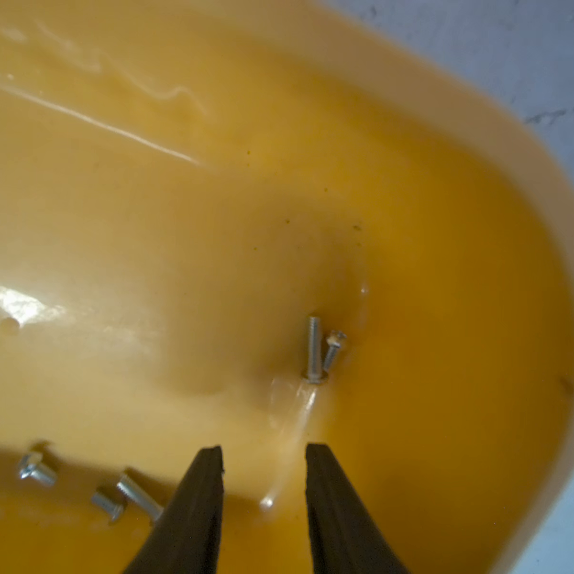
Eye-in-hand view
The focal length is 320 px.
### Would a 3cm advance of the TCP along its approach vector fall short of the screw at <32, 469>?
No.

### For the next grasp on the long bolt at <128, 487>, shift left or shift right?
Left.

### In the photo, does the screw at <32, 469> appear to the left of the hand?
Yes.

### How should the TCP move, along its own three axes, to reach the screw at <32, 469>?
8.7cm to the left, 2.6cm down, 1.6cm forward.

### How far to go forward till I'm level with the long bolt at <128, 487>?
1.8cm.

